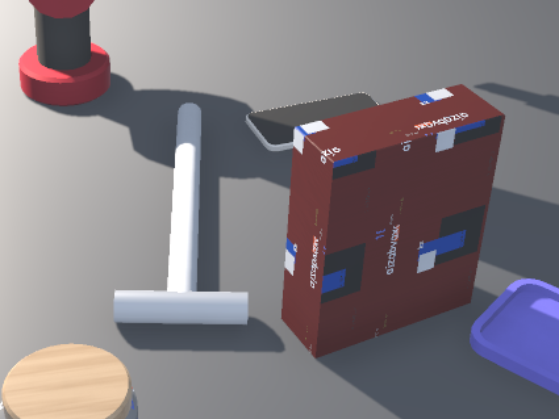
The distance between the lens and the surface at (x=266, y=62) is 134.6 centimeters.
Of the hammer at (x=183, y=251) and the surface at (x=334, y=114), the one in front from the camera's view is the hammer at (x=183, y=251).
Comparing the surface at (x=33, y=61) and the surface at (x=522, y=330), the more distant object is the surface at (x=33, y=61).
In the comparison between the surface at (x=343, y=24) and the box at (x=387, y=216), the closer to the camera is the box at (x=387, y=216).
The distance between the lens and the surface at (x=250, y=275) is 102.0 centimeters.
